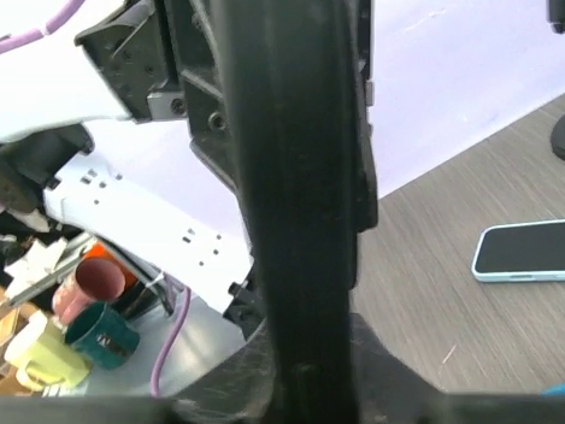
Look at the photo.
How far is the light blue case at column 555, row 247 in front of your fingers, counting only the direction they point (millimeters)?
236 mm
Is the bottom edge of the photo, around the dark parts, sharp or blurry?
Blurry
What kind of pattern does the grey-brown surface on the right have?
A wood grain pattern
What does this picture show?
A close-up view of a black gripper and white robot arm parts beside a wood-look surface with a phone on it, with several mugs in the lower left.
